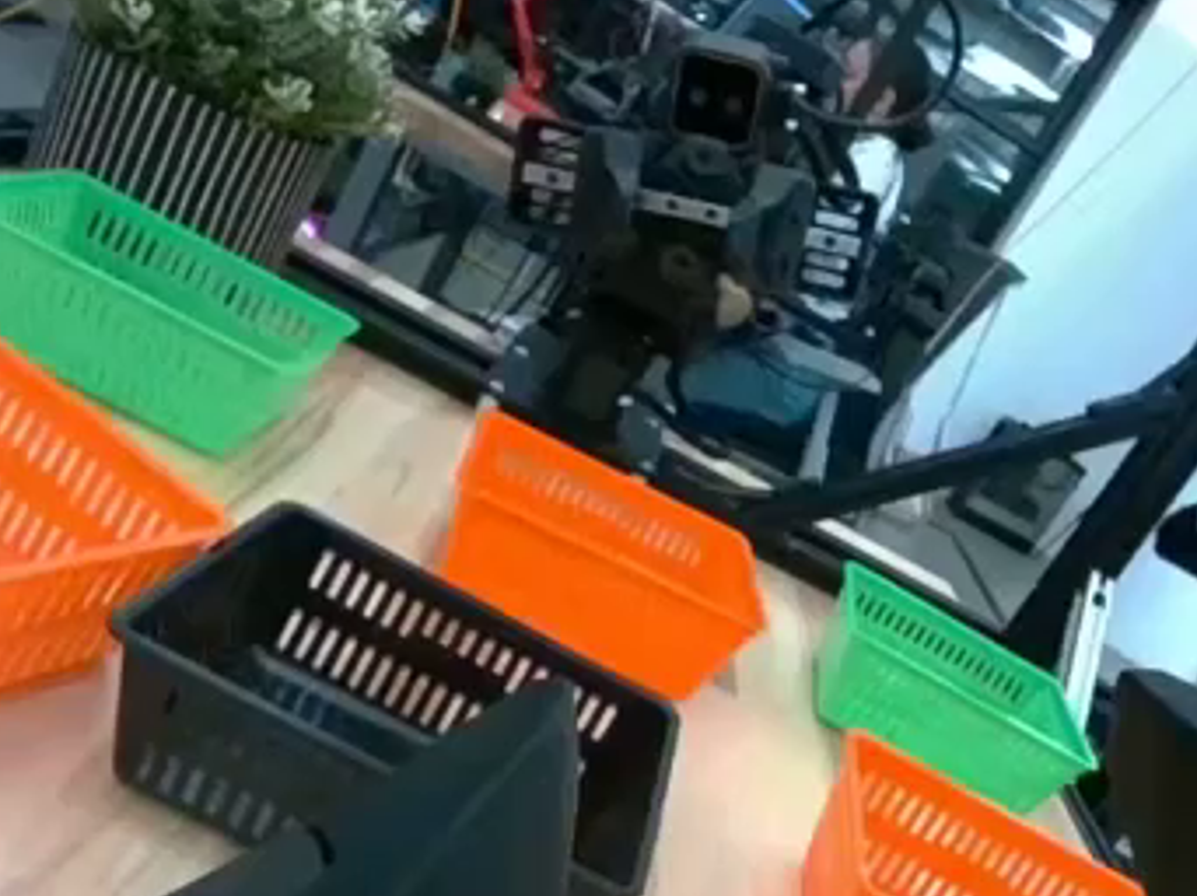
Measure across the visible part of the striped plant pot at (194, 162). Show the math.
True size ≈ 5.9 cm
Opposite edges: (154, 208), (199, 101)
Size in the image = √((199 − 154)² + (208 − 101)²) = 116 px
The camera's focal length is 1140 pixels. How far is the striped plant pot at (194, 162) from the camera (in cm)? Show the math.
Distance = focal length × true size / size in the image = 1140 × 5.9 / 116 = 58.0 cm
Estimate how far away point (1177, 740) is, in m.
0.092
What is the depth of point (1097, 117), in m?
4.543
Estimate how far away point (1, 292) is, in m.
0.468
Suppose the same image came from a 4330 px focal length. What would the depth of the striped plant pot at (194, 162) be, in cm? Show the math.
Distance = focal length × true size / size in the image = 4330 × 5.9 / 116 = 220.2 cm
